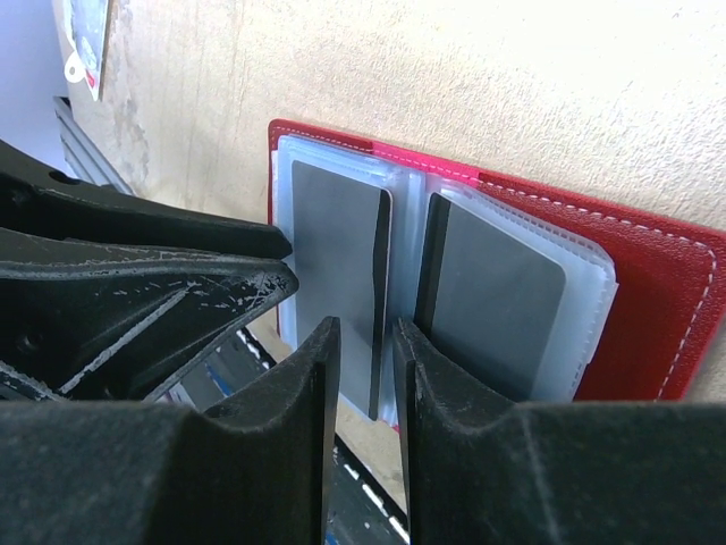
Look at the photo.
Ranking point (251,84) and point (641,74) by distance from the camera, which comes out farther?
point (251,84)
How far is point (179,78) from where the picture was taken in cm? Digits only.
24.9
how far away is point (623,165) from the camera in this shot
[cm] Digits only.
9.1
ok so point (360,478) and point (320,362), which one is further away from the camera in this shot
point (360,478)
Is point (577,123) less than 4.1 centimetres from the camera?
No
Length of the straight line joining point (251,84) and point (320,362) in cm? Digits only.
14.5
